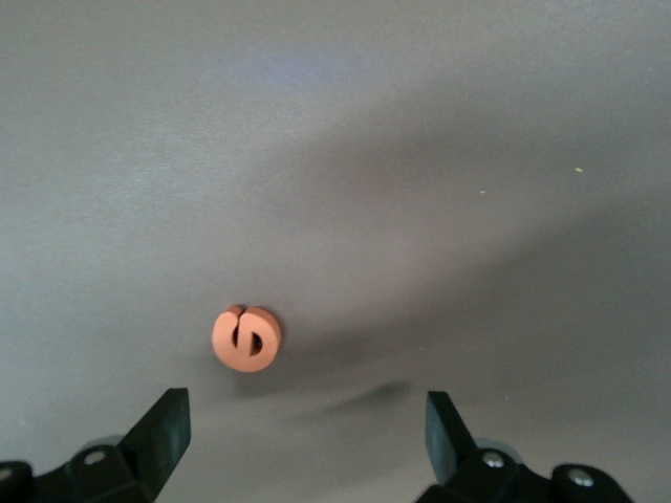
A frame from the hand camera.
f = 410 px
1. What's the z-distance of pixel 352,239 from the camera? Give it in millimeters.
About 152 millimeters
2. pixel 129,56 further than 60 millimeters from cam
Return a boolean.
True
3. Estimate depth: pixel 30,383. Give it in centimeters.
About 17.7 centimeters
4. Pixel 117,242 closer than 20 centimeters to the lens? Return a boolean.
True
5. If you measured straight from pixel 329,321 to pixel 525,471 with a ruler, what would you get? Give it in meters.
About 0.082 meters
